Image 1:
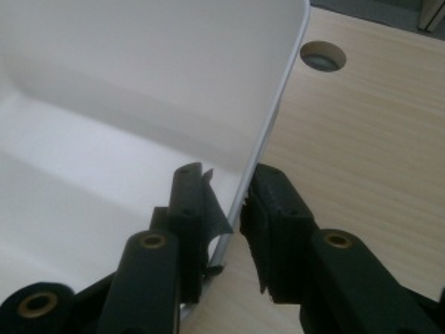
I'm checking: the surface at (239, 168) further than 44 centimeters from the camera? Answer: No
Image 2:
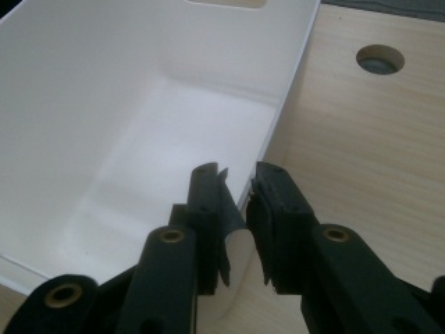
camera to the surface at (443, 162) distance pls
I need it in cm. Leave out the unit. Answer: 27.0
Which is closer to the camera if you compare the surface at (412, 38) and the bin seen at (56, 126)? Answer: bin seen at (56, 126)
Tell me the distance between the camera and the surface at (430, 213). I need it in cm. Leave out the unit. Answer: 24.7
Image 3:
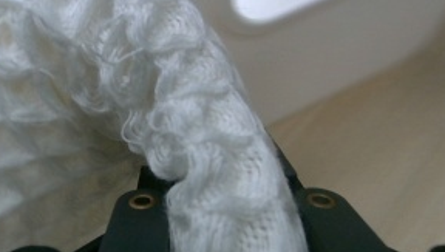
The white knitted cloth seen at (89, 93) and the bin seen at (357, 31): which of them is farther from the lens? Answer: bin
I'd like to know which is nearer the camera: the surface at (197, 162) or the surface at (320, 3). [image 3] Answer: surface at (197, 162)
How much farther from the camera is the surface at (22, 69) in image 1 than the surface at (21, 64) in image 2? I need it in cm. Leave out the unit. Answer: 6.5
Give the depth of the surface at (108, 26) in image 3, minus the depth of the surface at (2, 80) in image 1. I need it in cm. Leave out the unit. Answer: -19.7
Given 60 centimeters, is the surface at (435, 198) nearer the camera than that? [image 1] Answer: Yes
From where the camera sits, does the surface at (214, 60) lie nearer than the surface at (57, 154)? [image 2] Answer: No
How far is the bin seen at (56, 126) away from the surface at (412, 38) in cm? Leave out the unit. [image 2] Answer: 38.7
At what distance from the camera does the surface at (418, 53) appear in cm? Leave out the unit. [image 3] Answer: 20.5
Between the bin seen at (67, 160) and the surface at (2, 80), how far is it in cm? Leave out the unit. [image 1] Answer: 10.1
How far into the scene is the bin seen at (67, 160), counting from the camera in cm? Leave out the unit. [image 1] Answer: 26.0
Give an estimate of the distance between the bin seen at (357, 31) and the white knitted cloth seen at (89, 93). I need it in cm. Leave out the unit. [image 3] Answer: 18.6
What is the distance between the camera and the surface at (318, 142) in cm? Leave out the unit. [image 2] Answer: 29.1
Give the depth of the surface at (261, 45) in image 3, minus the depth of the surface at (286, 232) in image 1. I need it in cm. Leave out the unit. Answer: 14.5
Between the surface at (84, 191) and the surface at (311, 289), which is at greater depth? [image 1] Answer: surface at (84, 191)
